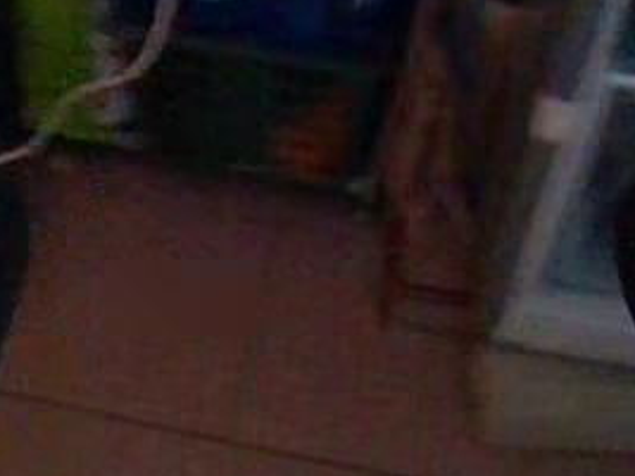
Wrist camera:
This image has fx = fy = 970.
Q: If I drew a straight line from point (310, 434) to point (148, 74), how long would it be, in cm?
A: 39.0
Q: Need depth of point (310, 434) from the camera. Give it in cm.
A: 94.1
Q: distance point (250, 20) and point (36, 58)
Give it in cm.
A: 25.0
